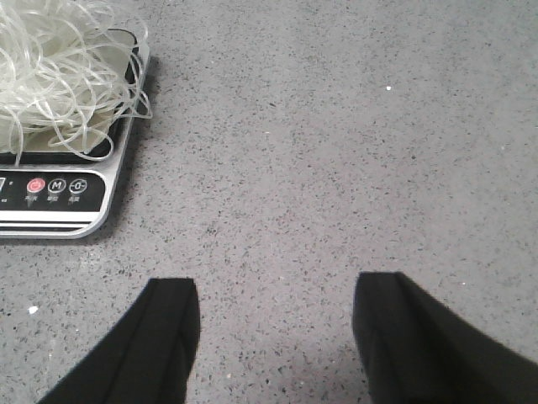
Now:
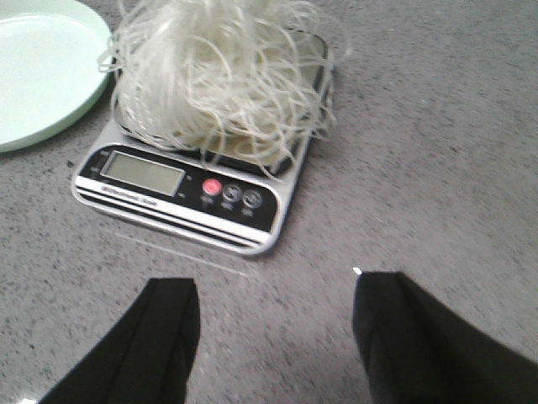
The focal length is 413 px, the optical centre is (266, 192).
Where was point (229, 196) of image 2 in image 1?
[54, 189]
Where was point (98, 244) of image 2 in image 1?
out of view
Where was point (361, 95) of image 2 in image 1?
[186, 77]
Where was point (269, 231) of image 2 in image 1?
[99, 209]
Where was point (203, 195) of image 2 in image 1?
[28, 195]
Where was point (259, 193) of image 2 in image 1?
[85, 179]
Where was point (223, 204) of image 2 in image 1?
[48, 197]
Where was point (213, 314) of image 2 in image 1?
[57, 302]
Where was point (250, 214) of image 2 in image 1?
[78, 199]
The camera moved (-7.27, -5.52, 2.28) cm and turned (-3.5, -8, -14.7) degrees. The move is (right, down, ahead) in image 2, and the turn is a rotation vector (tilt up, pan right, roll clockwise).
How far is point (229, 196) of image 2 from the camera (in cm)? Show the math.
Same point in image 1: (54, 189)
Lens distortion: small
Without the rotation = (54, 189) rotated by (3.5, 8, 14.7) degrees = (131, 121)
Parallax in x = 131 − 229 = -98 px
Pixels from centre = 131 − 266 = -135 px
Depth = (focal length × move right − pixels from centre × move ahead) ÷ parallax = (413 × (-7.27) − (-135) × 2.28) ÷ (-98) = (-3002.51 − (-307.8)) ÷ (-98) = -2694.71 ÷ (-98) = 27.5 cm
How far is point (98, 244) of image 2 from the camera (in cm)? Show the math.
Same point in image 1: out of view, so can't triangulate
Estimated depth ≈ 28.6 cm
